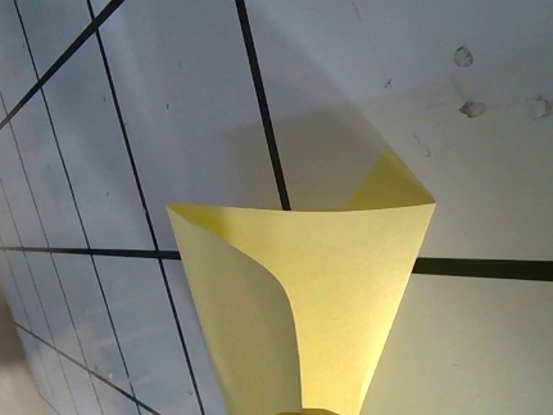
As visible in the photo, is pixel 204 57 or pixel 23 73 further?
pixel 23 73

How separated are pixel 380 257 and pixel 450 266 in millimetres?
16

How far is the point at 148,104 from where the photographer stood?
0.200 metres

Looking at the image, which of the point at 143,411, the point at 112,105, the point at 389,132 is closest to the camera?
the point at 389,132

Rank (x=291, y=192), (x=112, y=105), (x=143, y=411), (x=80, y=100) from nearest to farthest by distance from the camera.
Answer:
(x=291, y=192) < (x=112, y=105) < (x=80, y=100) < (x=143, y=411)

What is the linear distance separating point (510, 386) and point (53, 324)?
1.444ft

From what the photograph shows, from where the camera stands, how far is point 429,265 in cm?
11.2

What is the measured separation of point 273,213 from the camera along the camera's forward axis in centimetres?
11.8

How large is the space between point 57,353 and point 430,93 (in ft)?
1.566

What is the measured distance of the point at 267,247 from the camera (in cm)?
11.8

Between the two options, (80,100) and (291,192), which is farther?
(80,100)

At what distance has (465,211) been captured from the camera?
102mm

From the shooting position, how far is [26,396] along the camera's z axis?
705 millimetres

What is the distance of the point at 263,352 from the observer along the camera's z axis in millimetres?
130

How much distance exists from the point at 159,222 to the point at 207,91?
75mm

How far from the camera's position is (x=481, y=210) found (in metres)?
0.099

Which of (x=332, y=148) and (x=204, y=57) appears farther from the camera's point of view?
(x=204, y=57)

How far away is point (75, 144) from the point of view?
0.915 ft

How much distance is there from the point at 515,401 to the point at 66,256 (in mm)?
322

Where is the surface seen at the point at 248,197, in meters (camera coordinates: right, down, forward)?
(-0.009, -0.003, 0.162)

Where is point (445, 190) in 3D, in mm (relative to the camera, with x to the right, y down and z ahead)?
(35, -3, 105)

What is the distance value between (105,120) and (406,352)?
17.5cm

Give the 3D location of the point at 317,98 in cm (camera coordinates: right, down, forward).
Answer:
(1.0, -2.7, 12.8)
